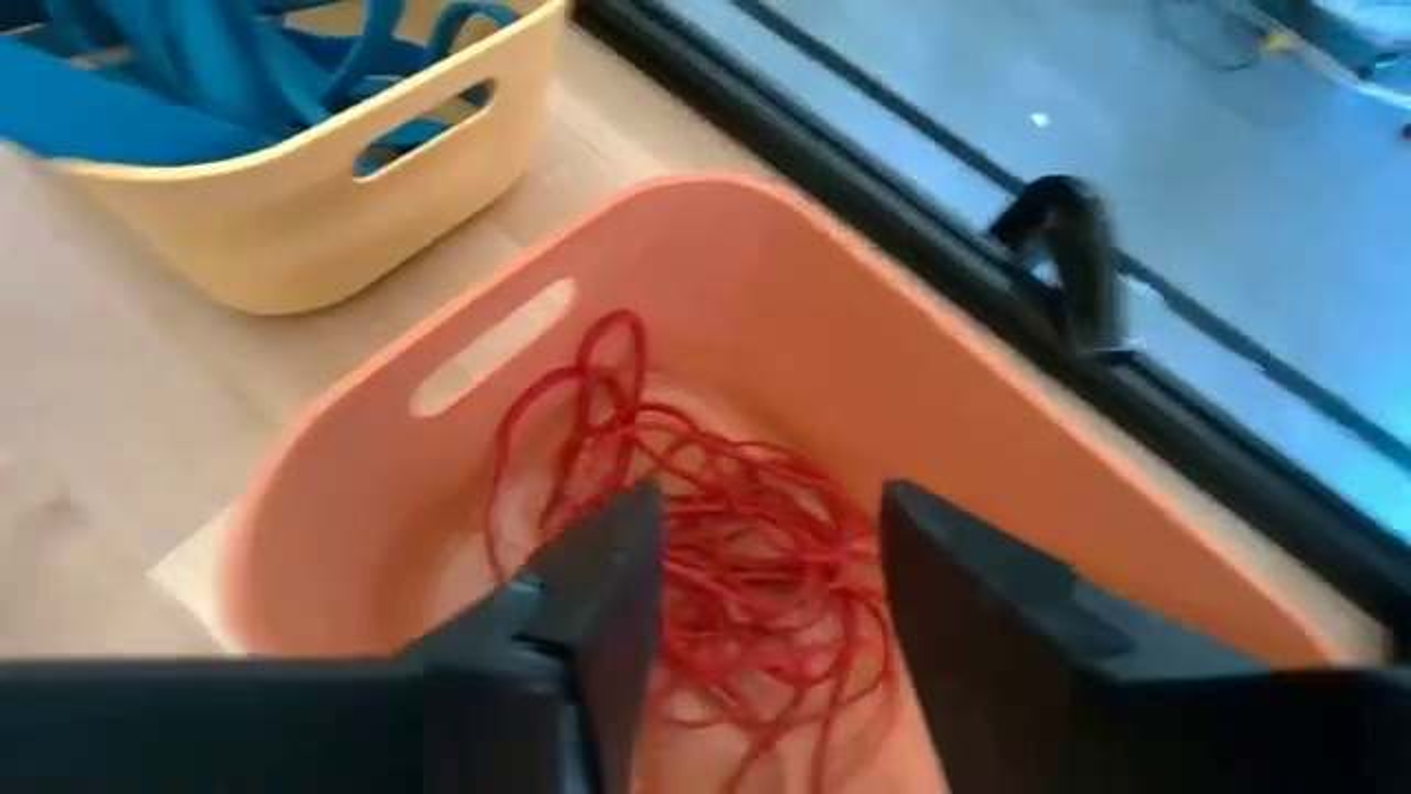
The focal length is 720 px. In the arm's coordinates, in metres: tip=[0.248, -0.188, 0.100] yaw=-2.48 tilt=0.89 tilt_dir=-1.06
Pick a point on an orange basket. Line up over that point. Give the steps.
Orange basket: pixel (356, 519)
Where the gripper would land: (674, 638)
Gap right in the picture: about -0.076 m
Gap up in the picture: about 0.013 m
Picture right, in the arm's axes = (cos(yaw), sin(yaw)) = (cos(-2.48), sin(-2.48)) = (-0.789, -0.614)
Picture up, in the arm's axes = (-sin(yaw), cos(yaw)) = (0.614, -0.789)
Move = gap right * picture right + gap up * picture up = -0.076 * (-0.789, -0.614) + 0.013 * (0.614, -0.789) = (0.068, 0.036) m
New position = tip + move = (0.248, -0.188) + (0.068, 0.036) = (0.316, -0.152) m
Length of the move = sqrt(0.068^2 + 0.036^2) = 0.077 m
Lined up already (within 0.02 m)? 0.077 >= 0.02, so no
